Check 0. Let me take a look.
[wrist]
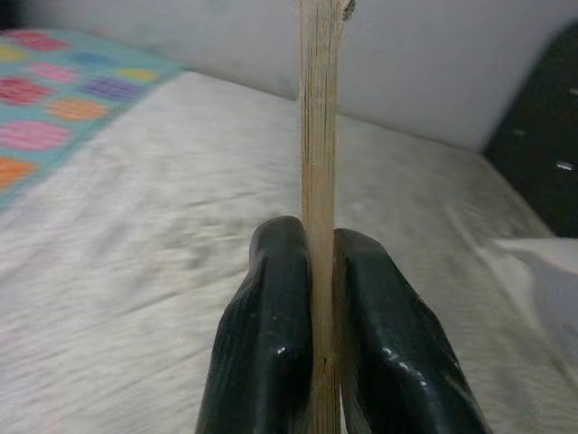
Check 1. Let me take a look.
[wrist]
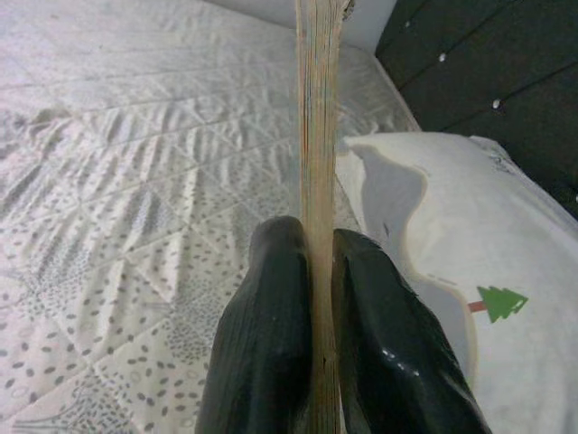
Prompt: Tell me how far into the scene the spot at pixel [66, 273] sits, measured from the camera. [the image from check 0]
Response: 50.9 centimetres

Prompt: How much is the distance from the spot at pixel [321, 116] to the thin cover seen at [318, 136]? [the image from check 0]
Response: 0.5 centimetres

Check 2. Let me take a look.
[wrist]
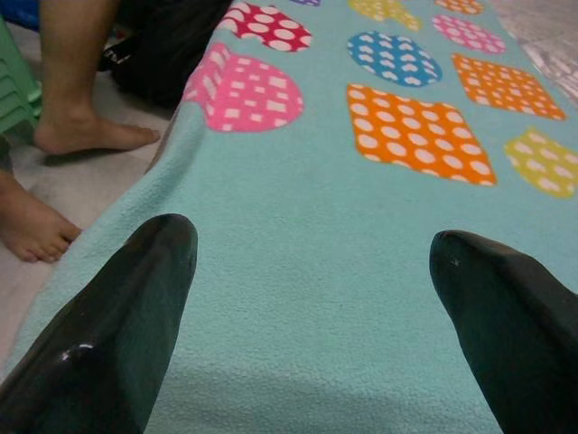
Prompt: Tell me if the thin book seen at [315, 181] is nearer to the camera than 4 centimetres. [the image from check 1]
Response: no

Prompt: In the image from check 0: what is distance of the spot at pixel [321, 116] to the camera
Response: 9.1 centimetres

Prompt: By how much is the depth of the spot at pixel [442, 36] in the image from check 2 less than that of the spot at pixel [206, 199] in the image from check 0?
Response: 15.3 centimetres

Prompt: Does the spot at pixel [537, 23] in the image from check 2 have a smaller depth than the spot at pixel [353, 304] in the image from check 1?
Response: no

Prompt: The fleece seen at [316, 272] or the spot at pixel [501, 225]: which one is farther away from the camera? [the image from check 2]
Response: the spot at pixel [501, 225]

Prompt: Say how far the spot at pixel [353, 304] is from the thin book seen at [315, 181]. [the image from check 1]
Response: 3.9 centimetres

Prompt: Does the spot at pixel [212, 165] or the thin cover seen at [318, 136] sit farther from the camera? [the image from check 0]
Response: the spot at pixel [212, 165]

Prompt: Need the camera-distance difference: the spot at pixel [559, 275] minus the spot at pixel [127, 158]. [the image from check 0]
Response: -10.6 centimetres

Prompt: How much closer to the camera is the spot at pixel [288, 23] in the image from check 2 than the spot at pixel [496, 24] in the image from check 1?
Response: 31.8 centimetres

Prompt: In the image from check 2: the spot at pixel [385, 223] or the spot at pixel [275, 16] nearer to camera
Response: the spot at pixel [385, 223]

